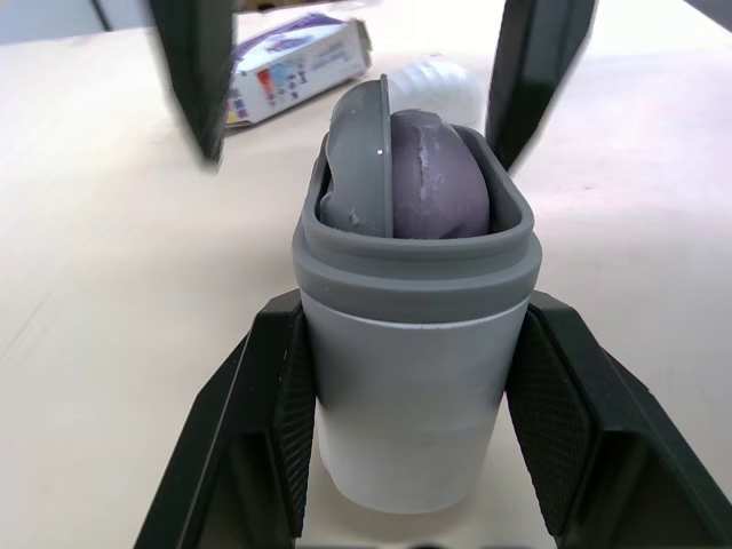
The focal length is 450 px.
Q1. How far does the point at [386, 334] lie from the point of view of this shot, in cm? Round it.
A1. 7 cm.

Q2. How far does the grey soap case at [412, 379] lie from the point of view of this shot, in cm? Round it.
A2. 7 cm.

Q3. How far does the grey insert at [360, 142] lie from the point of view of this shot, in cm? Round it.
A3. 7 cm.

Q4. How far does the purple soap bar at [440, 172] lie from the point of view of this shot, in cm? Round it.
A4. 7 cm.

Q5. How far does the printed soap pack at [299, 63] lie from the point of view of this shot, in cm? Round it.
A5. 30 cm.

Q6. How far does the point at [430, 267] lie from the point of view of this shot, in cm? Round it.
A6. 6 cm.

